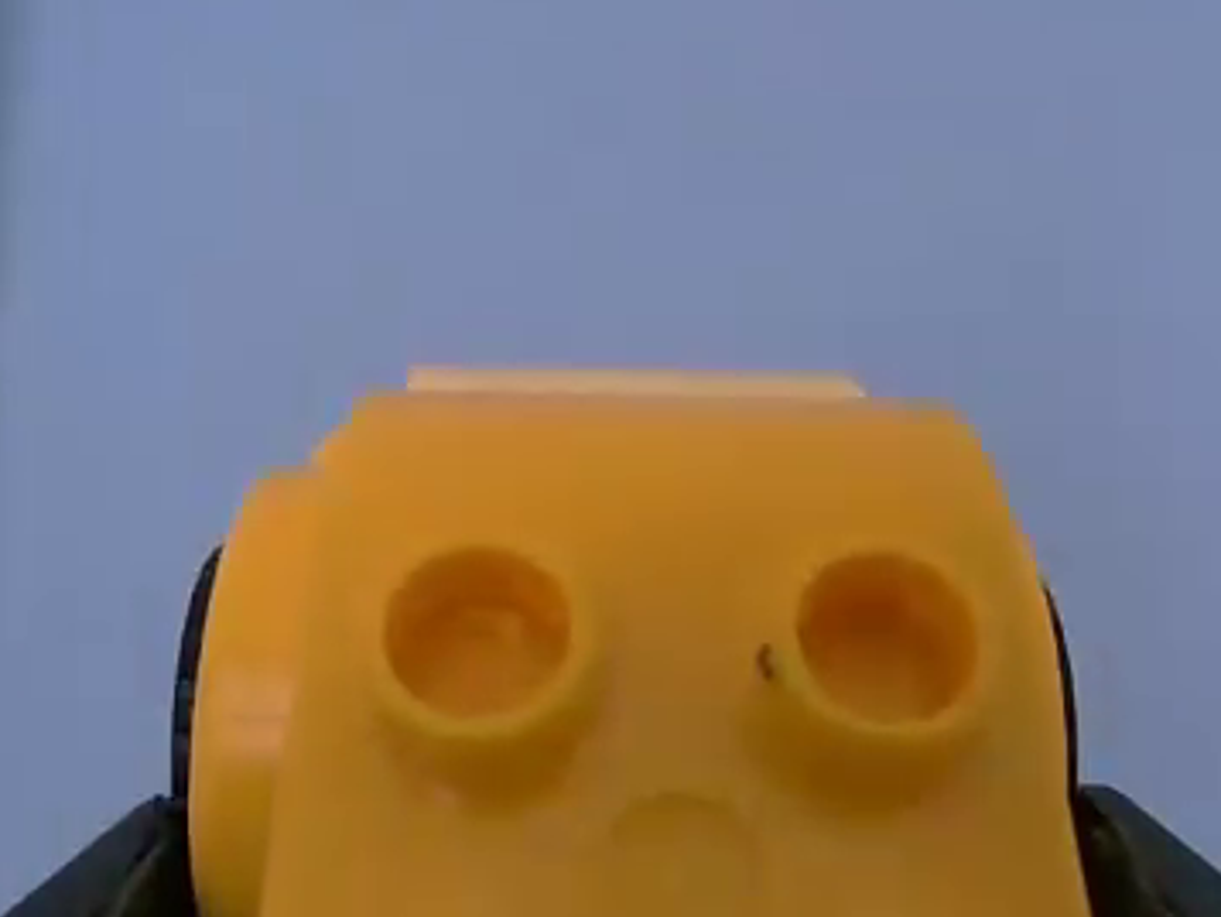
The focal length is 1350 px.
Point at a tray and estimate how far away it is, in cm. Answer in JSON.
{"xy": [699, 97], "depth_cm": 21.6}
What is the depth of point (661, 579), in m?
0.075
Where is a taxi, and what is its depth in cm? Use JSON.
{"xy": [675, 751], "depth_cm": 7.1}
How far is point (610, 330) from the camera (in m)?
0.196
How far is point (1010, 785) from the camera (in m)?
0.072
